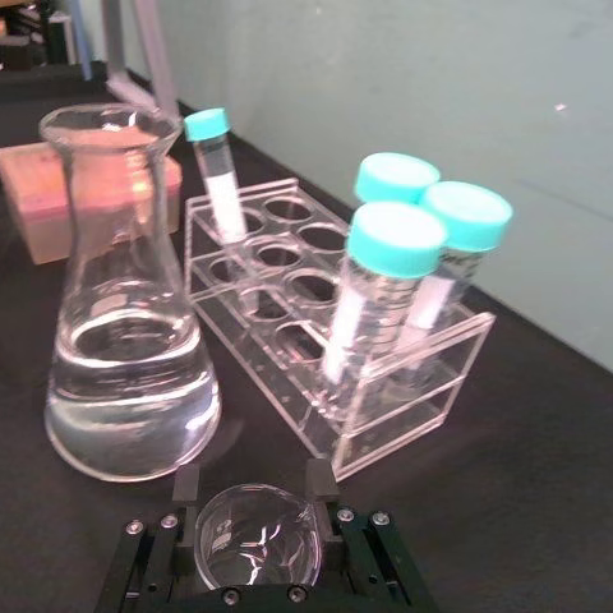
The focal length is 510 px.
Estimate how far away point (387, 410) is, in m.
0.23
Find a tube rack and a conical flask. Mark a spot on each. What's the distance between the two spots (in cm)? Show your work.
Tube rack: at (340, 450), depth ≈ 22.3 cm
Conical flask: at (130, 356), depth ≈ 19.9 cm
Gap across the image ≈ 9.8 cm
Depth gap = 22.3 - 19.9 = 2.4 cm
Total distance = √(gap across the image² + depth gap²) = √(9.8² + 2.4²) = 10.1 cm
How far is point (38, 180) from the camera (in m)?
0.34
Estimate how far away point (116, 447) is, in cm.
21.3
